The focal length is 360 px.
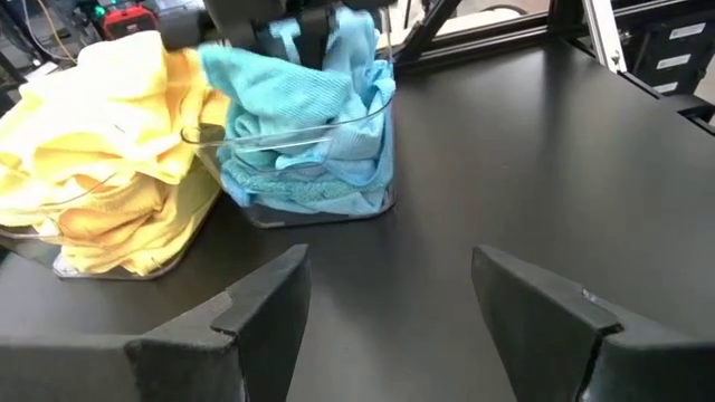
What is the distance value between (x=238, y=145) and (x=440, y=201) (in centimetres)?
17.5

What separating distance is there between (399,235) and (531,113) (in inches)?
8.44

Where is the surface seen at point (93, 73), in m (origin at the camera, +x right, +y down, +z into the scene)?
(-0.209, -0.103, 0.281)

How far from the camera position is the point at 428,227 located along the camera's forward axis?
302 millimetres

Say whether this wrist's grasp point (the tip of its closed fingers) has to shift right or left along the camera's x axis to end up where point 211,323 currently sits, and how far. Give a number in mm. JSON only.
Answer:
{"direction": "left", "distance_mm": 36}

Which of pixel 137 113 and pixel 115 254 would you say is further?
pixel 115 254

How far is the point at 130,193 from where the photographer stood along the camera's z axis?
27.9 centimetres

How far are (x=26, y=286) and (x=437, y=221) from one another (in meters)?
0.394

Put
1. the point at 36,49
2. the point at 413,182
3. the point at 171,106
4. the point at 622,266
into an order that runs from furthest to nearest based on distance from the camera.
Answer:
1. the point at 36,49
2. the point at 413,182
3. the point at 171,106
4. the point at 622,266

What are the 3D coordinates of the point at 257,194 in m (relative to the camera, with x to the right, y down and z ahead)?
(-0.087, -0.008, 0.306)

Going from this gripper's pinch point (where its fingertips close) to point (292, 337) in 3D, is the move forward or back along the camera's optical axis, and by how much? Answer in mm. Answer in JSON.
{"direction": "back", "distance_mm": 22}

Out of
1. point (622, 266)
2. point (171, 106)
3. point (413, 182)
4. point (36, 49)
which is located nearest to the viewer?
point (622, 266)

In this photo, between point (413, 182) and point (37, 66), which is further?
point (37, 66)

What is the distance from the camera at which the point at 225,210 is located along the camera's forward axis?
1.212ft

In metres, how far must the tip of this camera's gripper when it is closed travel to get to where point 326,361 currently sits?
0.156

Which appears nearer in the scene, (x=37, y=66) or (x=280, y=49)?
(x=280, y=49)

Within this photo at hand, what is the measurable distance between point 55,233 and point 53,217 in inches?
0.55

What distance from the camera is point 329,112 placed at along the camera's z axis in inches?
9.27

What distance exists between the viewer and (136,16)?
3.491 metres

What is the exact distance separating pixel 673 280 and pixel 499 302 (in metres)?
0.220

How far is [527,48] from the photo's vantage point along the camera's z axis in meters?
0.499

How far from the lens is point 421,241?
0.293 meters

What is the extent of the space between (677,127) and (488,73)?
0.212m

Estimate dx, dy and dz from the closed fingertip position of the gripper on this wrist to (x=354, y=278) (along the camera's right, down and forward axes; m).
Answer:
(-0.014, 0.038, 0.171)

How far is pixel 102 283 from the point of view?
0.329 meters

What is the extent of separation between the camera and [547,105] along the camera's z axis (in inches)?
15.48

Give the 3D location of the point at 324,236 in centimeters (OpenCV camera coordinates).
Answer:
(-3.1, 2.8, 31.8)
